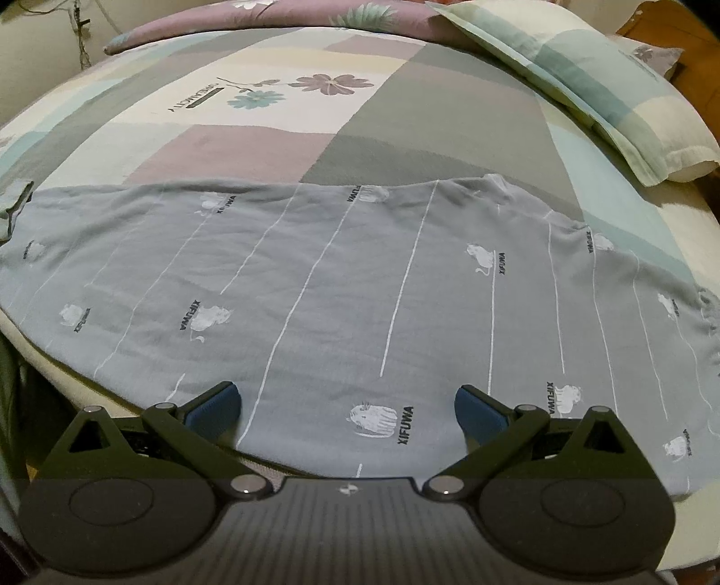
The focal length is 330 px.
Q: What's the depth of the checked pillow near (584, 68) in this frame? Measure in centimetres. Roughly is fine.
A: The checked pillow near (584, 68) sits about 35 cm away.
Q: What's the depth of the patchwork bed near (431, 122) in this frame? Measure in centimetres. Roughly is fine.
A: The patchwork bed near (431, 122) sits about 32 cm away.
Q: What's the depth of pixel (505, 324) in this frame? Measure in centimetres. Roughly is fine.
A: Pixel (505, 324) sits about 18 cm away.
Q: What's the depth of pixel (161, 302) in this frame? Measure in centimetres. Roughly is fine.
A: Pixel (161, 302) sits about 17 cm away.
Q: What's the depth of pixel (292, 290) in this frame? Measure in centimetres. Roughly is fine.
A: Pixel (292, 290) sits about 18 cm away.
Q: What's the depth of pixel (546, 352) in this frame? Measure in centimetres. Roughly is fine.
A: Pixel (546, 352) sits about 17 cm away.
